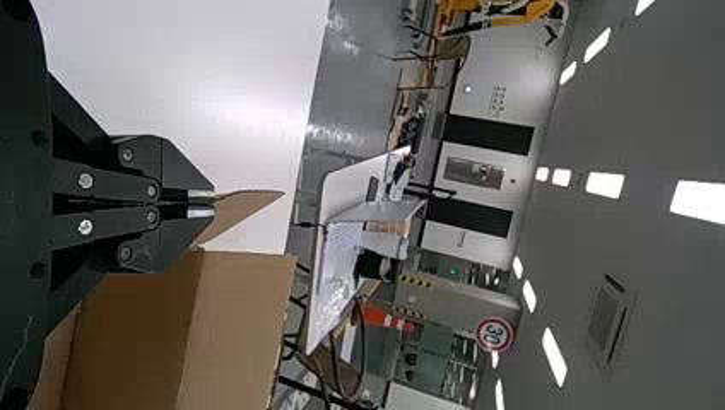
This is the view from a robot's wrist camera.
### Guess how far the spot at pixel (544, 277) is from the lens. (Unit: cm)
633.7 cm

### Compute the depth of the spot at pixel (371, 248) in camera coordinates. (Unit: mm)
1492 mm

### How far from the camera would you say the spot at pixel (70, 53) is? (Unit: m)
0.253 m

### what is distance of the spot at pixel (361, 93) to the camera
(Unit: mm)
3385 mm

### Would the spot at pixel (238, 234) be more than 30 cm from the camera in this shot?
yes

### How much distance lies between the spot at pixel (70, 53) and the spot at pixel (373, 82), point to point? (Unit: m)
3.550 m

